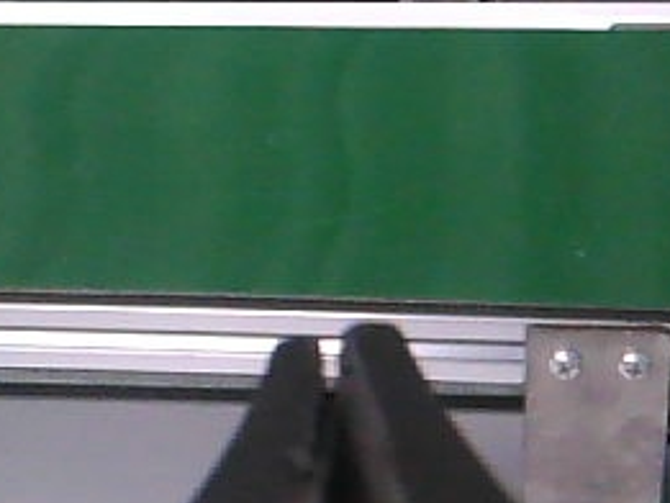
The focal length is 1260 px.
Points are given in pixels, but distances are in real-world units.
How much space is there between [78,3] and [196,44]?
0.756 feet

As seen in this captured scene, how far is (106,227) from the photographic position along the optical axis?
33.3 cm

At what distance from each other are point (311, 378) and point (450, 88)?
0.293 metres

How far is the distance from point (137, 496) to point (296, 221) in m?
0.088

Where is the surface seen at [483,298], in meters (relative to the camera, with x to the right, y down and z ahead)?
(0.035, 0.011, 0.304)

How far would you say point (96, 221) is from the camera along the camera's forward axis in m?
0.335

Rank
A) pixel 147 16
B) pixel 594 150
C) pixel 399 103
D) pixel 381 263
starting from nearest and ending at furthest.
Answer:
pixel 381 263 < pixel 594 150 < pixel 399 103 < pixel 147 16

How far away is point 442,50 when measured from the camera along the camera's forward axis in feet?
1.341

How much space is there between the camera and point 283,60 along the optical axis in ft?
1.332

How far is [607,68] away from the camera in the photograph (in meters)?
0.396

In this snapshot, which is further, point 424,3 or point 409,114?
point 424,3

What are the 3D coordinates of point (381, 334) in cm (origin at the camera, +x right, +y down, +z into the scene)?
(0.4, 0.7, 11.3)

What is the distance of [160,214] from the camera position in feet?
1.108

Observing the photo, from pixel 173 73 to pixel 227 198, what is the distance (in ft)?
0.254

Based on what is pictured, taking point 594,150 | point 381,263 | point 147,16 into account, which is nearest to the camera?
point 381,263

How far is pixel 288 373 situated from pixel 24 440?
11.16 inches

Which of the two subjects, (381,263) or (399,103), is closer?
(381,263)

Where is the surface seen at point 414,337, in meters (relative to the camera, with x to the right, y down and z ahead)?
(0.019, 0.020, 0.306)

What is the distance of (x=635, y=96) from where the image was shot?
0.381 metres

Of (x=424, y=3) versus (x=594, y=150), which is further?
(x=424, y=3)

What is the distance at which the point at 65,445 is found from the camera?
371mm

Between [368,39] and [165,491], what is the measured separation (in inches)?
6.21

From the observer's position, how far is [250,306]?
12.13 inches
